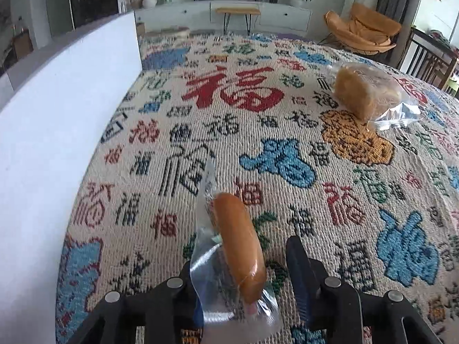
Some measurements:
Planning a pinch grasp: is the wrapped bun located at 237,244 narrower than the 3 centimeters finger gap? Yes.
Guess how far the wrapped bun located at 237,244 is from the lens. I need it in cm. I'd estimate 10.0 centimeters.
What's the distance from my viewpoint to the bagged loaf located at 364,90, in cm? The camera is 19.6 centimeters from the bagged loaf located at 364,90.
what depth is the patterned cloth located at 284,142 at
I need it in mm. Approximately 193 millimeters.
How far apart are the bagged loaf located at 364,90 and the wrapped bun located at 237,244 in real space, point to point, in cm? My estimate is 21.1 centimeters.
